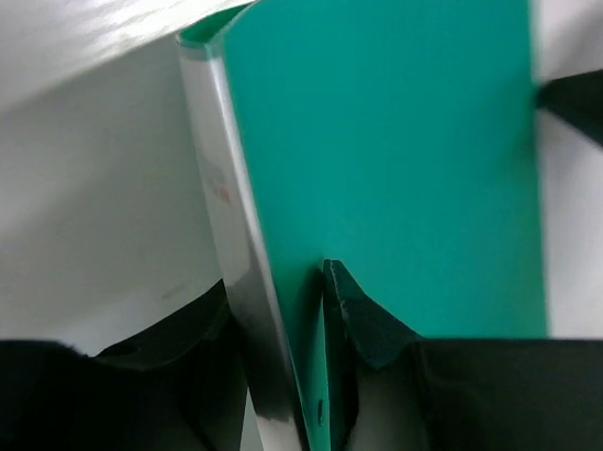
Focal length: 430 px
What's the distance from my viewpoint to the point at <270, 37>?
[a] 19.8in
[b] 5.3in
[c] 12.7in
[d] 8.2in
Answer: b
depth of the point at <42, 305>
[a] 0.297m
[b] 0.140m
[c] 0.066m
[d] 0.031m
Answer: b
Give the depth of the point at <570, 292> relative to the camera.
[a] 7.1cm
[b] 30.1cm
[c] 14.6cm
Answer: b
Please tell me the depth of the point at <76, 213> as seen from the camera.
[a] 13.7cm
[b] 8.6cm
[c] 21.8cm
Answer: a
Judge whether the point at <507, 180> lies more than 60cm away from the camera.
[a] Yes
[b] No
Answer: b
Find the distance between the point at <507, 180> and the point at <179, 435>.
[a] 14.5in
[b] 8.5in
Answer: b
